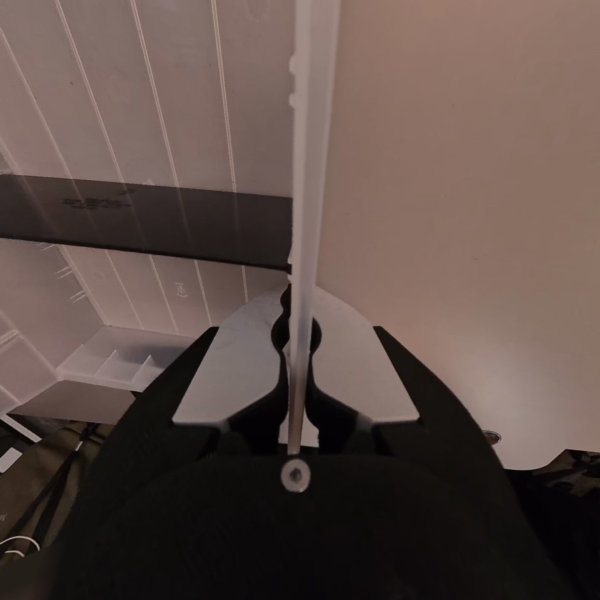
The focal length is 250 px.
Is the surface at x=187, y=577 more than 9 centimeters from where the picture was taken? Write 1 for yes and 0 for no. 0
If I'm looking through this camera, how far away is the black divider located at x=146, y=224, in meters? 0.112 meters
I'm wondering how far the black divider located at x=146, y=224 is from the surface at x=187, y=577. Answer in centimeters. 11.7 centimeters
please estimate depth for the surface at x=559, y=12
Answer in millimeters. 90 millimeters
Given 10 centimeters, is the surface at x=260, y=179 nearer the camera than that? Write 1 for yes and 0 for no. 0
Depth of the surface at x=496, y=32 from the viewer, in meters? 0.095 meters
